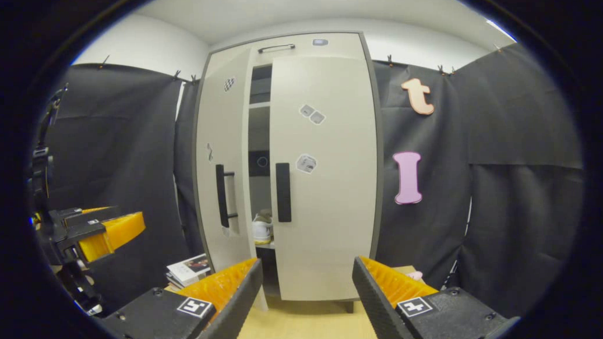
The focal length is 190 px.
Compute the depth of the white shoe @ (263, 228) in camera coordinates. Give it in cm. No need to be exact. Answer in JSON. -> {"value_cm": 49}
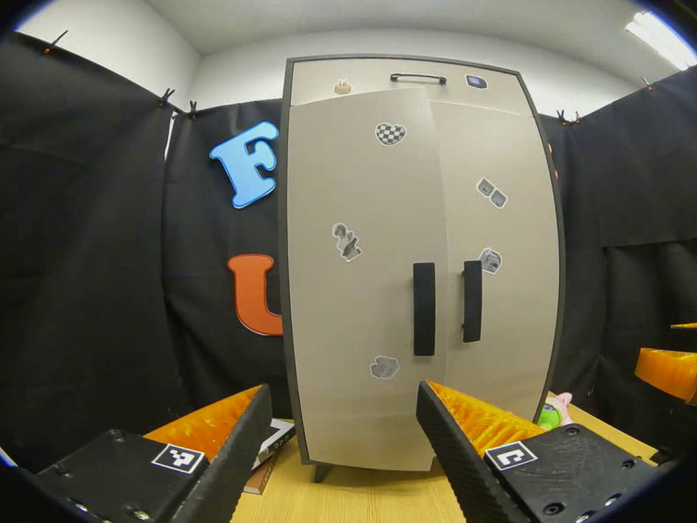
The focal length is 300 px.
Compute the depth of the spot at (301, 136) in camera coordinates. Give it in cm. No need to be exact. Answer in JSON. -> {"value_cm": 44}
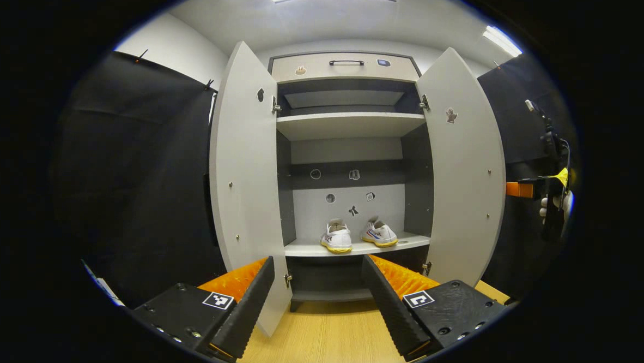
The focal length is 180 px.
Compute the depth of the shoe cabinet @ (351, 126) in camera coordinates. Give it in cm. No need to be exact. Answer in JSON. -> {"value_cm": 55}
